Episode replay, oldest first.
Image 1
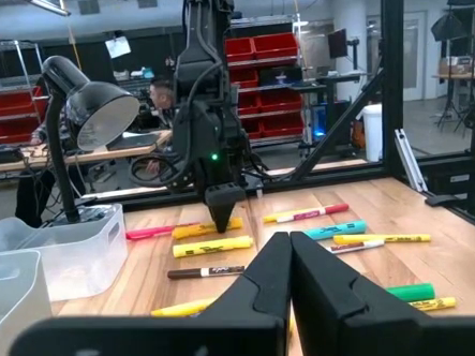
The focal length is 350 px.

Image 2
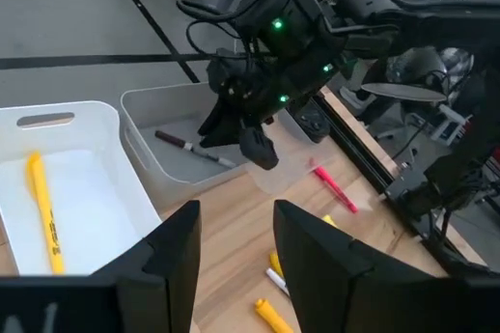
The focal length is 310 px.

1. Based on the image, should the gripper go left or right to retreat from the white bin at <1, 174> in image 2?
right
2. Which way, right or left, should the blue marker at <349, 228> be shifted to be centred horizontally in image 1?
left
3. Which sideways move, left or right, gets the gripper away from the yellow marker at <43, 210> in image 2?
right
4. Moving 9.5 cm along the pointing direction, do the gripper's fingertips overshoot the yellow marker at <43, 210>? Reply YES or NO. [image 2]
NO
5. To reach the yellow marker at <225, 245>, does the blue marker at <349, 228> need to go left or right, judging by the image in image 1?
left
